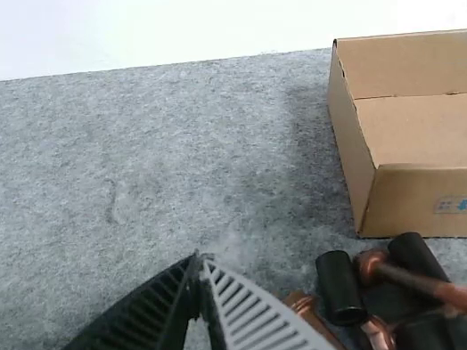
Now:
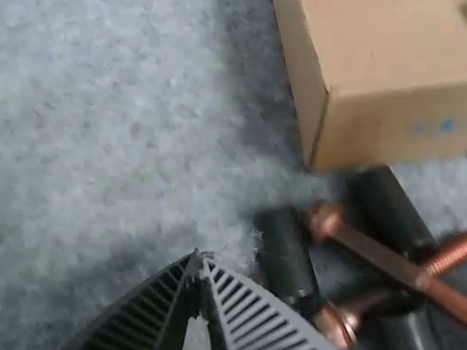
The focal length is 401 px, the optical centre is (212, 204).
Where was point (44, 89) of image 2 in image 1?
[164, 170]
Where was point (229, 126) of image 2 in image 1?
[298, 204]
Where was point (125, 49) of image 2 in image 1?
[224, 151]
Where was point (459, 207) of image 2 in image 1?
out of view
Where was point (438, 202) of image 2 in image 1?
[462, 268]
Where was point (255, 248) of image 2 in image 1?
[316, 285]
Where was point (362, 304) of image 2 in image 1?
[402, 323]
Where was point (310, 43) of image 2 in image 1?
[363, 143]
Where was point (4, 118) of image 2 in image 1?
[134, 185]
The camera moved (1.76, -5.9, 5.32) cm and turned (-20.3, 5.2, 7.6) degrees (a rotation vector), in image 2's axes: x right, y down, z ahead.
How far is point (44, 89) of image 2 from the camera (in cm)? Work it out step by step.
Match in image 1: (164, 170)
Lens distortion: small
With the camera's turn undone = (164, 170) rotated by (20.3, -5.2, -7.6) degrees = (105, 25)
Disparity in y = 25 - 89 = -64 px
Pixels from centre = 25 - 204 = -179 px
Depth = (focal length * move down - pixels from centre * move ahead) / disparity = (401 * (-5.9) - (-179) * 5.32) / (-64) = (-2365.9 - (-952.28)) / (-64) = -1413.62 / (-64) = 22.1 cm
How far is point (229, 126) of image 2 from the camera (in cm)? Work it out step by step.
Match in image 1: (298, 204)
Lens distortion: small
With the camera's turn undone = (298, 204) rotated by (20.3, -5.2, -7.6) degrees = (254, 47)
Disparity in y = 47 - 126 = -79 px
Pixels from centre = 47 - 204 = -157 px
Depth = (focal length * move down - pixels from centre * move ahead) / disparity = (401 * (-5.9) - (-157) * 5.32) / (-79) = (-2365.9 - (-835.24)) / (-79) = -1530.66 / (-79) = 19.4 cm
